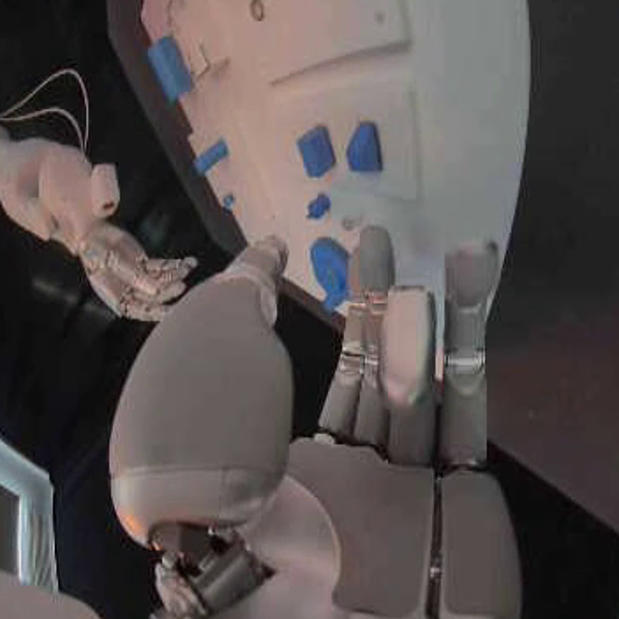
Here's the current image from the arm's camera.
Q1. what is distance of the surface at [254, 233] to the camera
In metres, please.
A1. 0.368 m

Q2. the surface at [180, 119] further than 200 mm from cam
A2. yes

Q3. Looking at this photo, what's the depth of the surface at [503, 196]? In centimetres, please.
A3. 8.6 cm

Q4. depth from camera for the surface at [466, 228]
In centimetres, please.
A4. 11.2 cm

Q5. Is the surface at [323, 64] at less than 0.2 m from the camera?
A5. yes

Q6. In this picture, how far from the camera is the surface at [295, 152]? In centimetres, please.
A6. 17.4 cm

